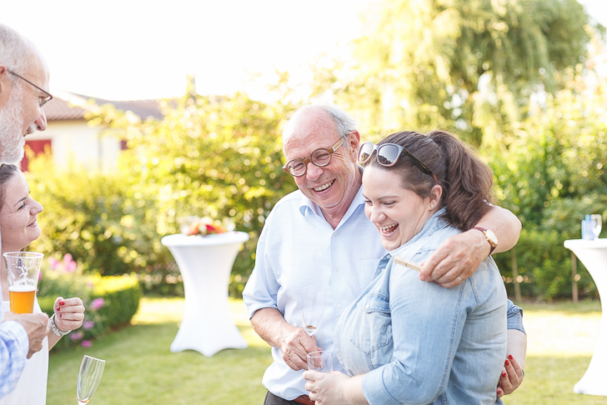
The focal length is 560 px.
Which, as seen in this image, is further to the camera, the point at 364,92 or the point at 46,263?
the point at 364,92

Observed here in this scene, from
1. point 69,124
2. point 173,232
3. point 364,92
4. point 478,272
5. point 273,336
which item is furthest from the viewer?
point 69,124

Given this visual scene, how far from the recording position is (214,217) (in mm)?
9619

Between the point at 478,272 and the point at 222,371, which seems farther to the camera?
the point at 222,371

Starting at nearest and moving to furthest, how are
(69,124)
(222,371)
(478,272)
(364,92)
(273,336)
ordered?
(478,272) → (273,336) → (222,371) → (364,92) → (69,124)

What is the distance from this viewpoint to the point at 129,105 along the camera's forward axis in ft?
99.2

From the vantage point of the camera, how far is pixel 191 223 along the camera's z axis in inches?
257

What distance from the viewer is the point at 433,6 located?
13900mm

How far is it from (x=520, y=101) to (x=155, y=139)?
29.9 feet

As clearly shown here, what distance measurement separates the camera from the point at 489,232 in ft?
4.90

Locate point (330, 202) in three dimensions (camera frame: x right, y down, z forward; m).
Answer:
(0.11, 0.00, 2.26)

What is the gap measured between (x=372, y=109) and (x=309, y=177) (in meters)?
11.9

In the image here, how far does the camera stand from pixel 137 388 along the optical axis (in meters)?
5.16

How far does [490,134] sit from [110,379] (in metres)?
10.9

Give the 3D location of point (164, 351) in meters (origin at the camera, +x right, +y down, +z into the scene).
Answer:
(-1.61, 1.73, 6.44)

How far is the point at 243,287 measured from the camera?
31.1 feet

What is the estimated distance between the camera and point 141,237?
401 inches

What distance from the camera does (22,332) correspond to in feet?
4.43

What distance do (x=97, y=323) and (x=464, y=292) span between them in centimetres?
639

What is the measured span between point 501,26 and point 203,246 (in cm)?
1072

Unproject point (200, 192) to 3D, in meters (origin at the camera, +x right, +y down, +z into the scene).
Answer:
(-1.76, -0.18, 9.53)

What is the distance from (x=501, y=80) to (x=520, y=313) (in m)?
13.1

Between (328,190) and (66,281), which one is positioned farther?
(66,281)
